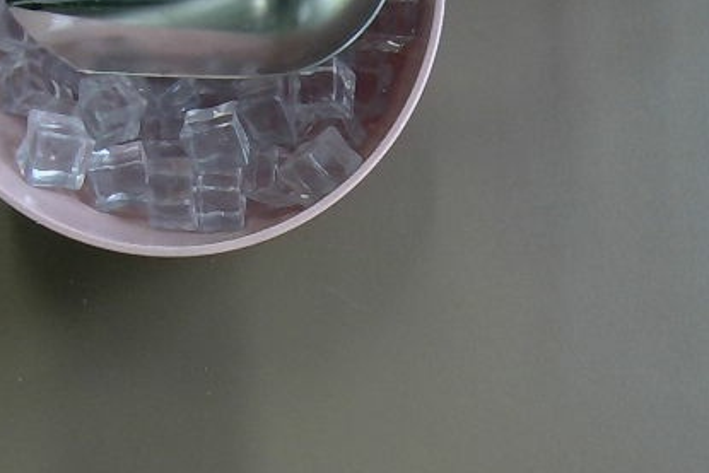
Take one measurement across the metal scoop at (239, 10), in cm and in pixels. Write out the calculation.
Physical span ≈ 14.1 cm
Opposite edges: (12, 10), (378, 10)
Span in pixels = 378 - 12 = 366 px
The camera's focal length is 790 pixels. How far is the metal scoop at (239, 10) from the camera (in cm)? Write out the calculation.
Depth = focal length * physical span / span in pixels = 790 * 14.1 / 366 = 30.4 cm
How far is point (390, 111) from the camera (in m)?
0.317
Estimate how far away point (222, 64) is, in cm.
30.3
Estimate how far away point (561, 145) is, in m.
0.387
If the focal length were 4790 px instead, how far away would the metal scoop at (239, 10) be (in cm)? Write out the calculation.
Depth = focal length * physical span / span in pixels = 4790 * 14.1 / 366 = 184.5 cm
